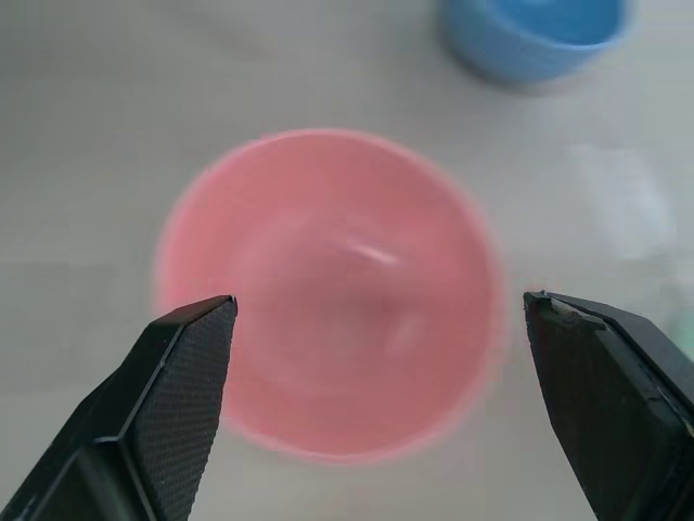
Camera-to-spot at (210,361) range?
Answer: Its depth is about 8.7 centimeters.
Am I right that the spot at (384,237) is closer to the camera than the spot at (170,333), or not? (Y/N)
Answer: N
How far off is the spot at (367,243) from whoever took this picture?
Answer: That's 22.0 centimeters.
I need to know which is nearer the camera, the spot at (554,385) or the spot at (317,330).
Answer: The spot at (554,385) is nearer the lens.
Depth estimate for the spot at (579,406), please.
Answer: Approximately 7.6 centimeters.
